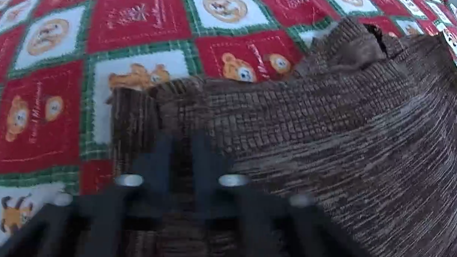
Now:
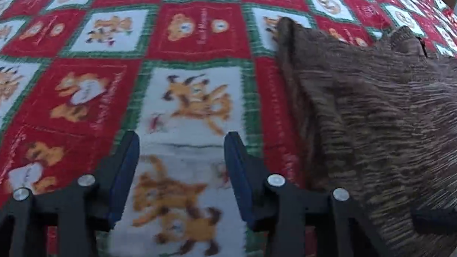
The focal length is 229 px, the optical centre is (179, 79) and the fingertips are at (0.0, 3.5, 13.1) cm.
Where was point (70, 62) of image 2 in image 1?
out of view
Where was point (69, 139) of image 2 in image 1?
out of view
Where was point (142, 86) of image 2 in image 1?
out of view
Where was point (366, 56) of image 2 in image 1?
[288, 101]
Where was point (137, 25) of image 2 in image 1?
out of view
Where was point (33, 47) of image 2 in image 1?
out of view
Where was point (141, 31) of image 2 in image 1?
out of view
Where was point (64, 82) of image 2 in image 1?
out of view
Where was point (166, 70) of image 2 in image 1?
[2, 188]
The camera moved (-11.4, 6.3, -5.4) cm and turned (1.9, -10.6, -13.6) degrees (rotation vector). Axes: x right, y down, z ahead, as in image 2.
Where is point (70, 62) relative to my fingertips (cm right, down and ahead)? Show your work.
Same point in image 1: out of view, so can't triangulate
Estimated depth ≈ 20.3 cm
Right of the camera ≈ -10.6 cm
Down from the camera ≈ -1.6 cm
From the fingertips = (right, down, depth) - fingertips = (-10.6, -1.6, 20.3) - (0.0, 3.5, 13.1) = (-10.6, -5.1, 7.2) cm
Between the fingers? no
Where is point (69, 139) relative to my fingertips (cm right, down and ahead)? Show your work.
Same point in image 1: out of view, so can't triangulate
Estimated depth ≈ 14.4 cm
Right of the camera ≈ -7.8 cm
Down from the camera ≈ 4.2 cm
From the fingertips = (right, down, depth) - fingertips = (-7.8, 4.2, 14.4) - (0.0, 3.5, 13.1) = (-7.8, 0.7, 1.3) cm
Between the fingers? no
